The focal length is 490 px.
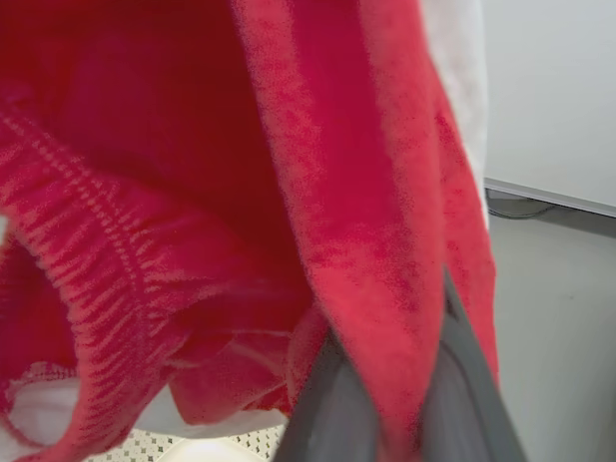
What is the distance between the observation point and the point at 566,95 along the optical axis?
0.585 meters

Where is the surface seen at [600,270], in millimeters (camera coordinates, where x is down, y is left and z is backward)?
(62, -442, -674)

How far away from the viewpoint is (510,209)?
0.778m

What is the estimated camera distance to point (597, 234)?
725mm

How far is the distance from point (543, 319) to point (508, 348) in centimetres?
7.5

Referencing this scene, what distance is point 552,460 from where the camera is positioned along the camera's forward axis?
50.1 centimetres

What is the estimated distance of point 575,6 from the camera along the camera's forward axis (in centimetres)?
51.3

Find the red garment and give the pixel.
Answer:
(168, 110)

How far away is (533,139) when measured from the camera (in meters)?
0.650

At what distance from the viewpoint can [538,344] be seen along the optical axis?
1.982 ft

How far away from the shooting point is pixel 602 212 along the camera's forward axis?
0.676 meters

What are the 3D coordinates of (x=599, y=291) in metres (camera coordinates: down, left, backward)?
(0.091, -0.423, -0.649)
